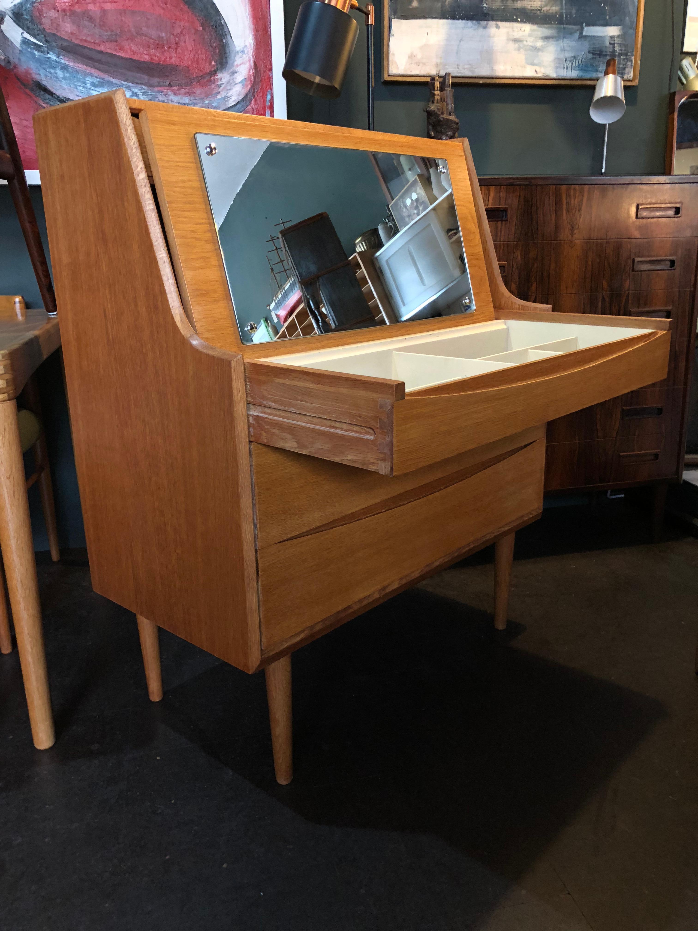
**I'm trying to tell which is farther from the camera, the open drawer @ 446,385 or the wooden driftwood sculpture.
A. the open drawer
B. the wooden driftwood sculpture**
B

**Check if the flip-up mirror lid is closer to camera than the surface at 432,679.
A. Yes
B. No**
A

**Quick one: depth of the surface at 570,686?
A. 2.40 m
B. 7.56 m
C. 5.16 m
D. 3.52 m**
A

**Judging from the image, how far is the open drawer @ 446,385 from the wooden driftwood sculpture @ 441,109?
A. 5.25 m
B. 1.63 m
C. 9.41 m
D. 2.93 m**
B

